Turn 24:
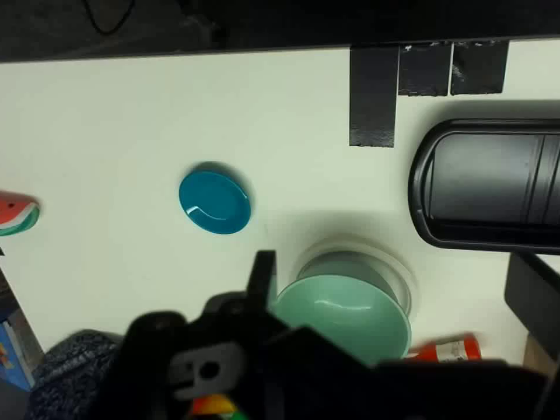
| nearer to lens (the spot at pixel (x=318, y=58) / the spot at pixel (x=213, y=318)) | the spot at pixel (x=213, y=318) |
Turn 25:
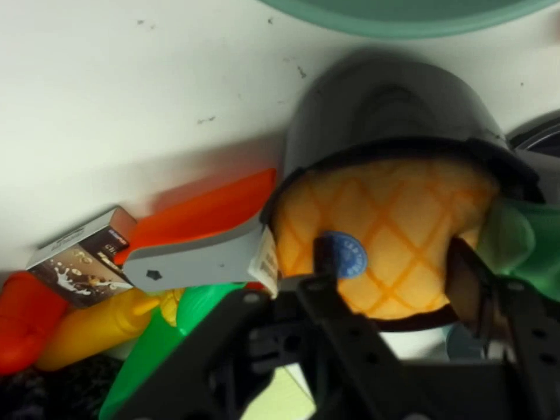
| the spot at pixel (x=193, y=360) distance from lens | 10 cm |
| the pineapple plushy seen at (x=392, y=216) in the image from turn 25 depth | 15 cm |
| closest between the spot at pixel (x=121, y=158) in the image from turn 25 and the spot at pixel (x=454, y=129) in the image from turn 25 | the spot at pixel (x=454, y=129) in the image from turn 25 |
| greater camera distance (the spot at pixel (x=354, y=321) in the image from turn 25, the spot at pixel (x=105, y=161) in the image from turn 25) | the spot at pixel (x=105, y=161) in the image from turn 25 |
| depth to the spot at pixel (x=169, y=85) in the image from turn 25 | 22 cm |
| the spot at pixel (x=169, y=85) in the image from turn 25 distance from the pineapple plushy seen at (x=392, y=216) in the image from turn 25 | 14 cm |
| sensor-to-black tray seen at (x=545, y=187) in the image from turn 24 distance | 44 cm |
